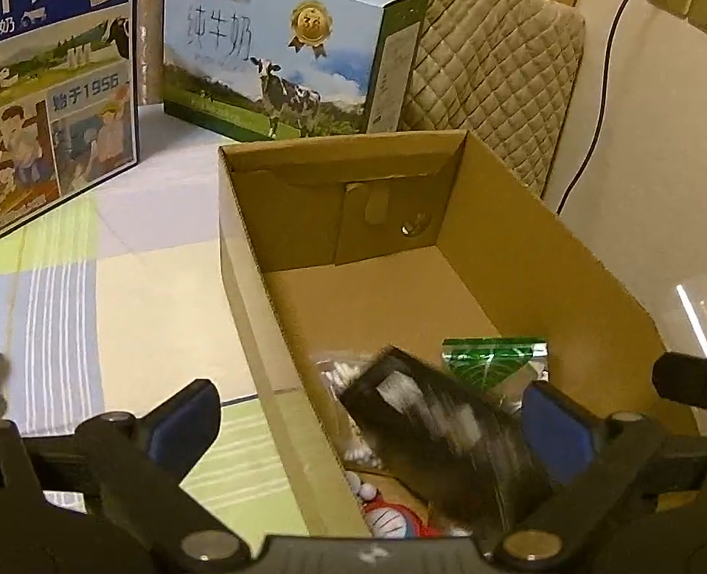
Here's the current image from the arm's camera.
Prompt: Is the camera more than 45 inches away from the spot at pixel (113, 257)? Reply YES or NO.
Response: NO

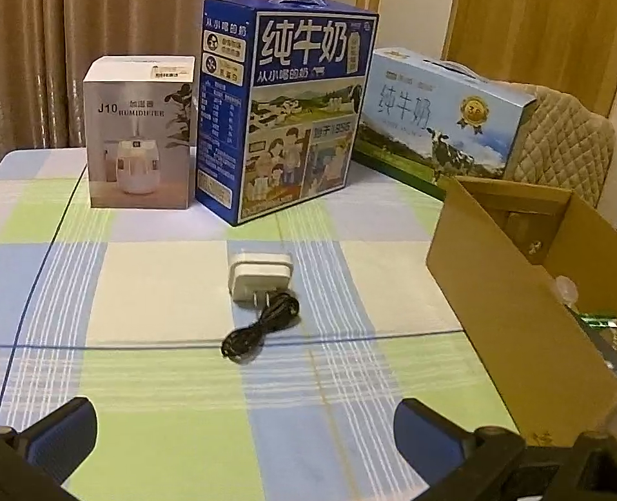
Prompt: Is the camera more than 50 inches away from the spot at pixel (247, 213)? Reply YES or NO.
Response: NO

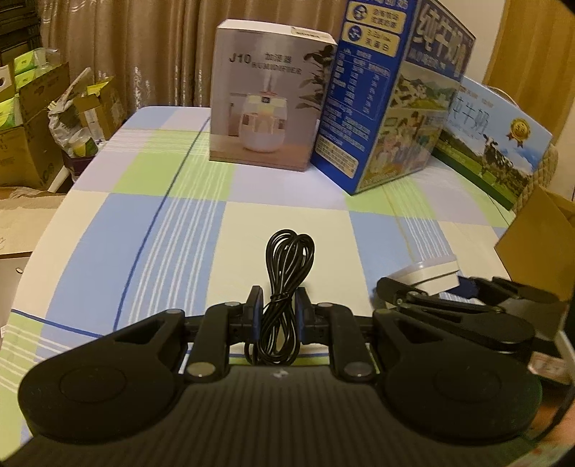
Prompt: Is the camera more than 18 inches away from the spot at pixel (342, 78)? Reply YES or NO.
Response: NO

